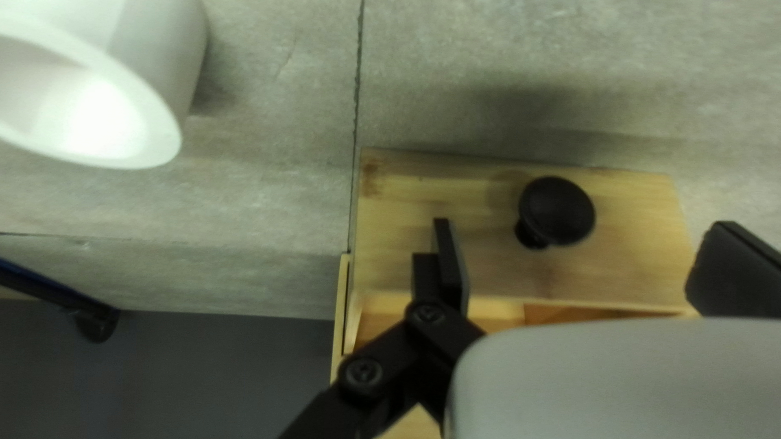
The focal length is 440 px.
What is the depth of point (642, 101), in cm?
16.4
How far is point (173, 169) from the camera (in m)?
0.226
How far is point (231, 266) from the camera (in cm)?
39.1
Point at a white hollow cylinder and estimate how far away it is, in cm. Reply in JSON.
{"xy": [166, 53], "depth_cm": 11.2}
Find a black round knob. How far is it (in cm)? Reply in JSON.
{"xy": [557, 211], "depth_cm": 16.1}
